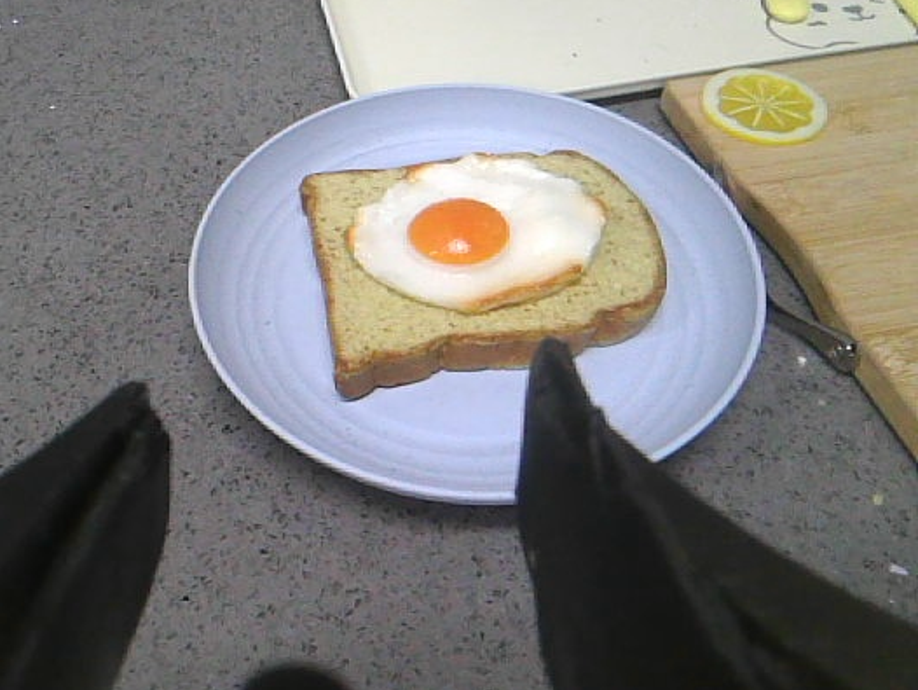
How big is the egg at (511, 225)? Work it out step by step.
True size ≈ 10.5 cm
Endpoints: (355, 258), (602, 207)
Apparent size = √((602 − 355)² + (258 − 207)²) = 252 px
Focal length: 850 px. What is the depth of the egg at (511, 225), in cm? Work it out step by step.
Depth = focal length × true size ÷ apparent size = 850 × 10.5 ÷ 252 = 35.4 cm
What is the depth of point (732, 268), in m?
0.34
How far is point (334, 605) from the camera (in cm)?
27.9
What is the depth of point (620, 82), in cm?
45.1
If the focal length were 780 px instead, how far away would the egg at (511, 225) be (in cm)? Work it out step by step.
Depth = focal length × true size ÷ apparent size = 780 × 10.5 ÷ 252 = 32.5 cm
